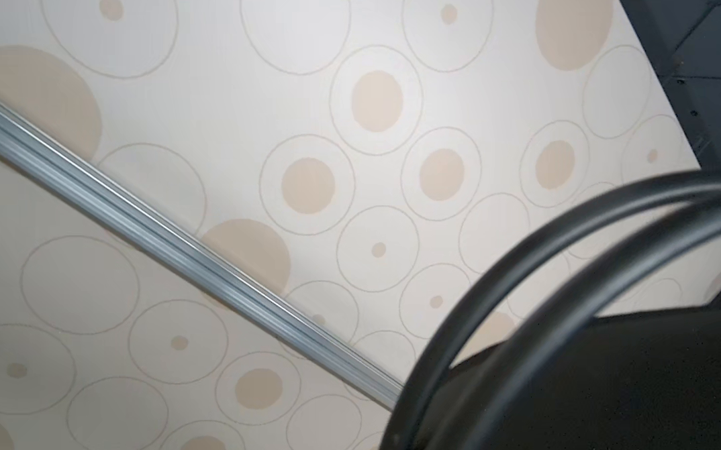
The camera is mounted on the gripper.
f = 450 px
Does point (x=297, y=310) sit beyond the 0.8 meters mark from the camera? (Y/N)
N
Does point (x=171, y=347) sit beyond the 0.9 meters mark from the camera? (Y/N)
N
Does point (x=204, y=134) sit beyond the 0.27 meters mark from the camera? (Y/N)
Y
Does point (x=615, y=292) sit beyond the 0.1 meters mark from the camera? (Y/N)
N
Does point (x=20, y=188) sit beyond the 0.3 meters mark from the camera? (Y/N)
Y
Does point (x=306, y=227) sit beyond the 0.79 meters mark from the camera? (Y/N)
N
